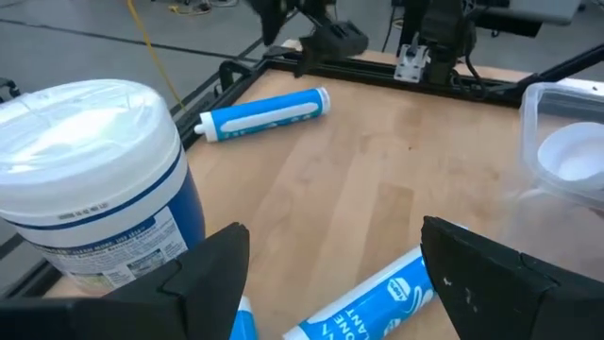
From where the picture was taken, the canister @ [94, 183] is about 6 inches away.
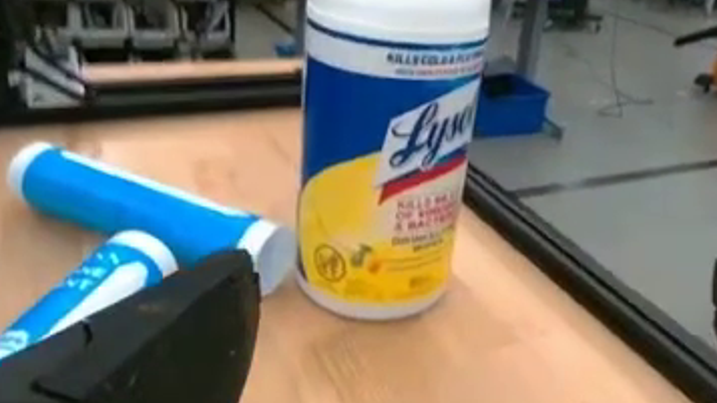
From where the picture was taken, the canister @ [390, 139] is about 14 inches away.
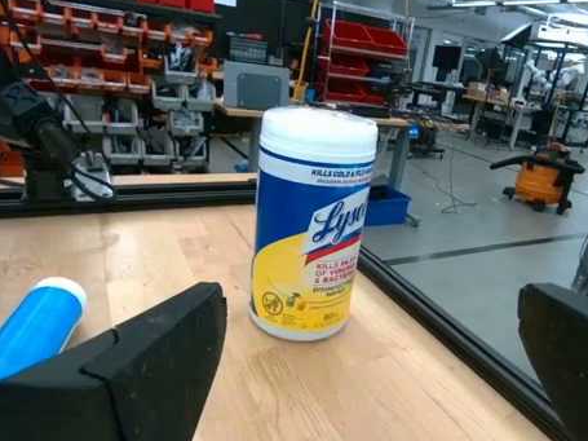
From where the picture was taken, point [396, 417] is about 13 inches away.
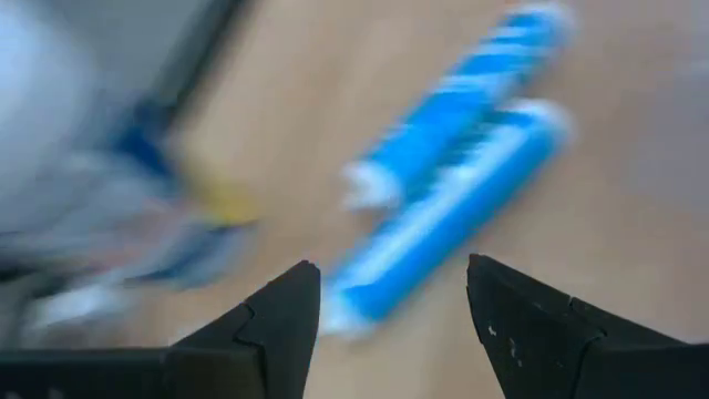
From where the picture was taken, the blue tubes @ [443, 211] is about 9 inches away.
